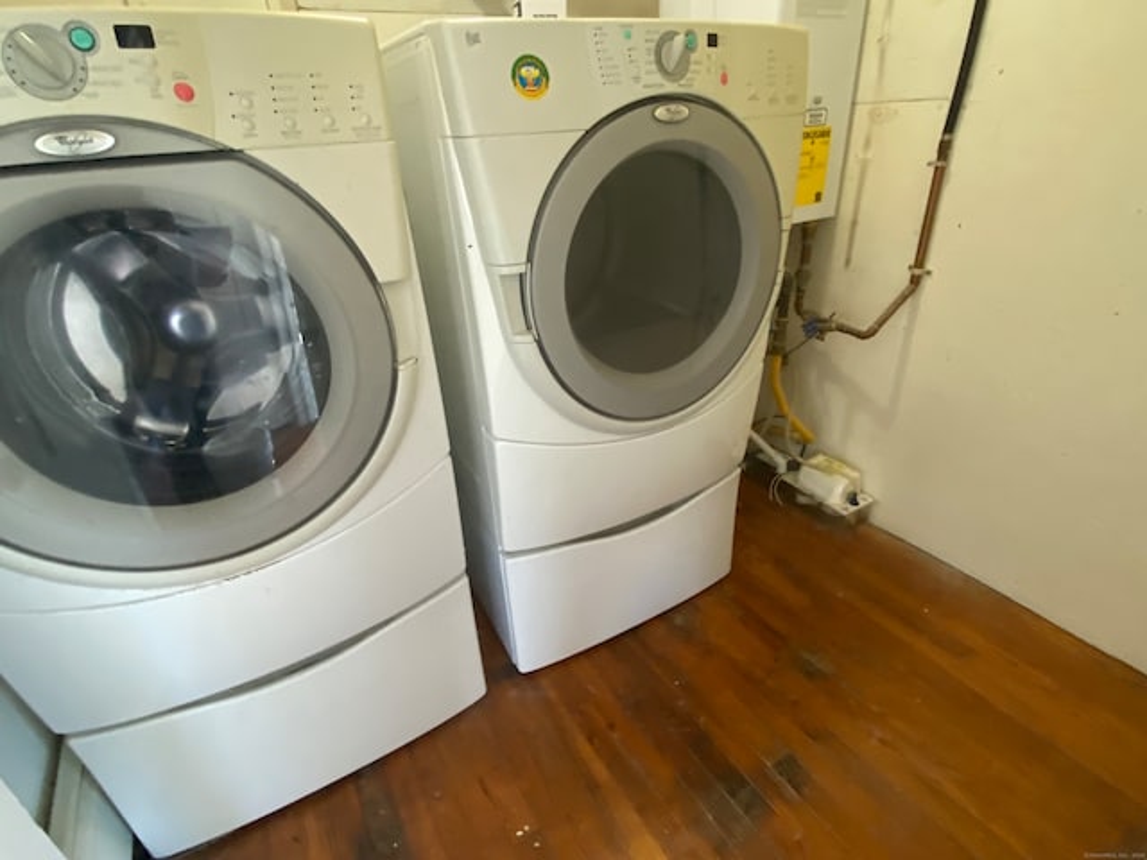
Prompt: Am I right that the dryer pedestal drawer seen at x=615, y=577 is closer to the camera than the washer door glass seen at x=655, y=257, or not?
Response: No

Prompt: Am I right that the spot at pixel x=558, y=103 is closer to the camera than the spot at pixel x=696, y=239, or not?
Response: Yes

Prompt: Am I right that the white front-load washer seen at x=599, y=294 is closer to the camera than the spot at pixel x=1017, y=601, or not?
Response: Yes

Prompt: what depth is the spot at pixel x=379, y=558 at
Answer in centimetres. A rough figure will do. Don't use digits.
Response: One hundred twenty-two centimetres

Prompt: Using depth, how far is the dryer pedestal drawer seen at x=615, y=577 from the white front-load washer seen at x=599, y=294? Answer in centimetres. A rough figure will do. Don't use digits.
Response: Sixty centimetres

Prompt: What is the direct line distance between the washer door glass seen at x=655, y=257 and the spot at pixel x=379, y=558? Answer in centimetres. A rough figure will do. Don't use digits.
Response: Seventy centimetres

